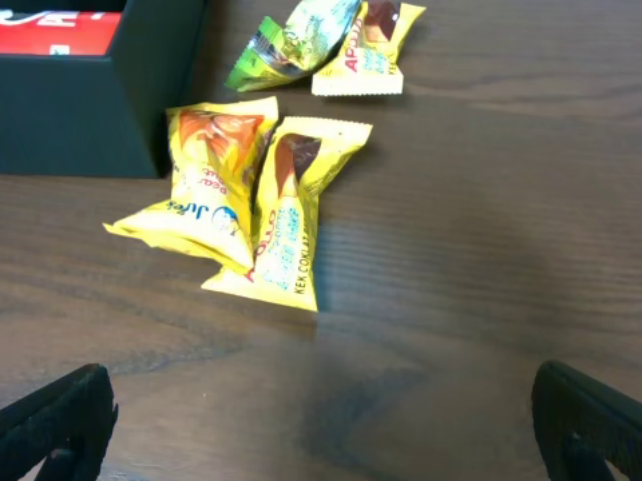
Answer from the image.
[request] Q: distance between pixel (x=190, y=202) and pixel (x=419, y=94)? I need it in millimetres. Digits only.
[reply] 176
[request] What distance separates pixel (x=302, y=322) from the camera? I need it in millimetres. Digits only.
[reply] 200
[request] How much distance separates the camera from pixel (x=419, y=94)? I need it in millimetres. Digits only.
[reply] 286
